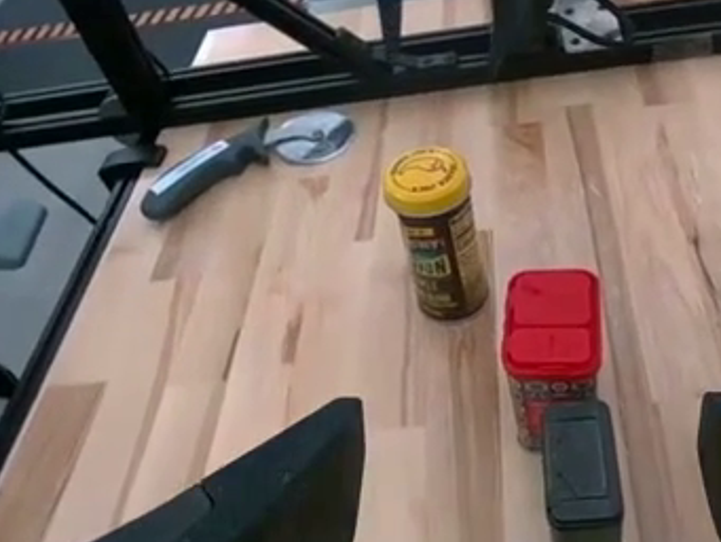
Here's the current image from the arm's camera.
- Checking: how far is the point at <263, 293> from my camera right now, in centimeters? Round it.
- 52 centimeters
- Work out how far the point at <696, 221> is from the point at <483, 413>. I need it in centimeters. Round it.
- 21 centimeters
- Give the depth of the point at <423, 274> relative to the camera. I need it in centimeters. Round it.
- 43 centimeters
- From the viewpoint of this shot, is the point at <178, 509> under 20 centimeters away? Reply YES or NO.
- YES
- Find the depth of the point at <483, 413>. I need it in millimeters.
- 400 millimeters
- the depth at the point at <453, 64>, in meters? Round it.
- 0.64 meters
